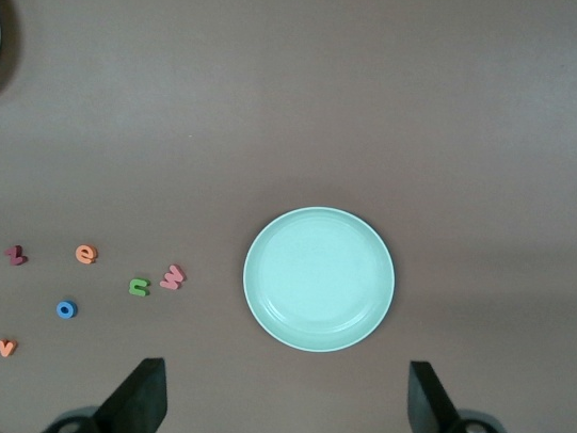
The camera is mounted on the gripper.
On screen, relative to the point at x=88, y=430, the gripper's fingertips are higher.
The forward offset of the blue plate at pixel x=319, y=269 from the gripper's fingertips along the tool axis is 16 inches.
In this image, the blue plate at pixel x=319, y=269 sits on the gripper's right.
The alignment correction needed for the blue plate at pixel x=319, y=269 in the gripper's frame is 1 inch to the right and 2 inches down.
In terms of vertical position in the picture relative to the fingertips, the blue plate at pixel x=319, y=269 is further up.
